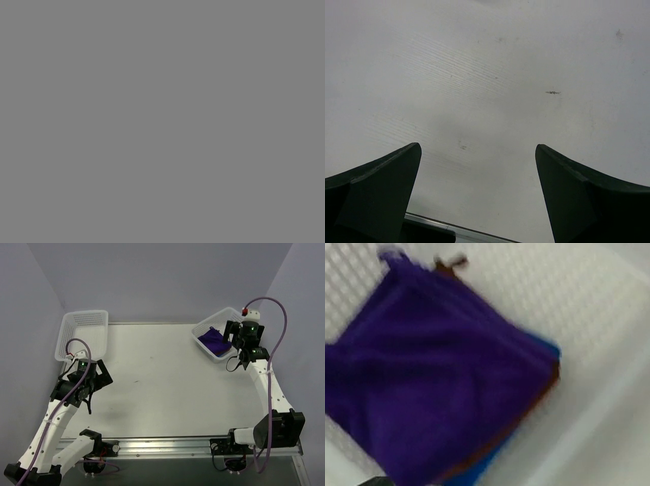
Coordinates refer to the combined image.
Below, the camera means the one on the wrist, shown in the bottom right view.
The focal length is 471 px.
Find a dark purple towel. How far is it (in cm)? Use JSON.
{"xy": [424, 393], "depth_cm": 34.5}
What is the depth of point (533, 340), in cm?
37.2
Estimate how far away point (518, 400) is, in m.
0.353
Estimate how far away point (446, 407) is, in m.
0.342
